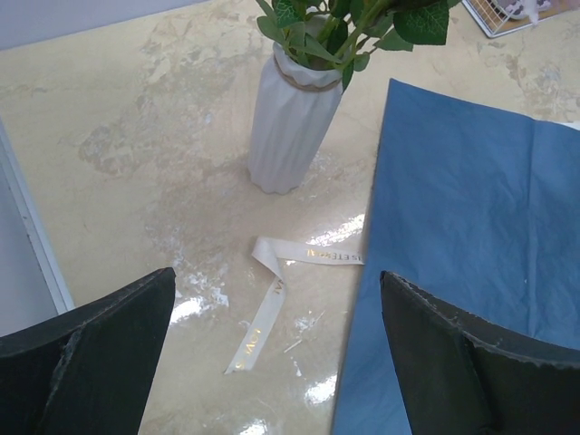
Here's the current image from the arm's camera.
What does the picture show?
A white vase with green leaves, a pale ribbon and a blue cloth lie on a shiny beige surface, with dark gripper fingers at the bottom.

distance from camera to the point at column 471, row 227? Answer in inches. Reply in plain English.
That's 21.2 inches.

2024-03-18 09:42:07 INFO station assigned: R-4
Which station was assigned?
R-4

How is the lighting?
Bright, with glare on the surface

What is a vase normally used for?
It is used to hold and display flowers or foliage.

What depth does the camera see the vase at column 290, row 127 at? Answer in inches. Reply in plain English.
I'd say 12.9 inches.

